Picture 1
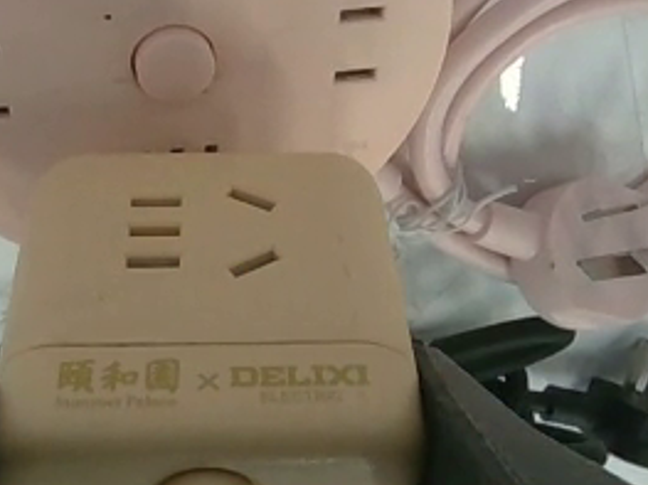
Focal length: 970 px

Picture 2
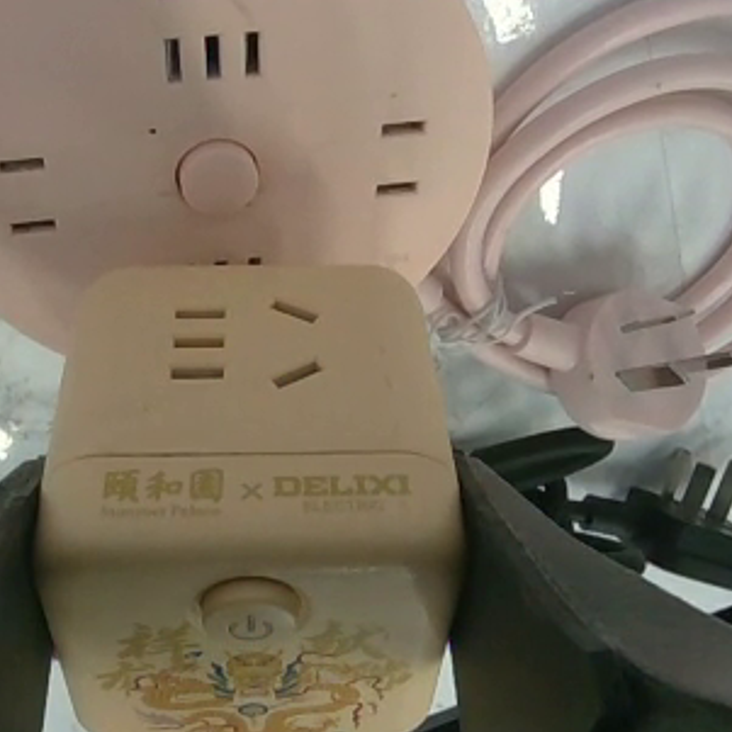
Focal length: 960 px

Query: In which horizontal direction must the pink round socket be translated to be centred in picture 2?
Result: right
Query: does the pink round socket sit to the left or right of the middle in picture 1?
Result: left
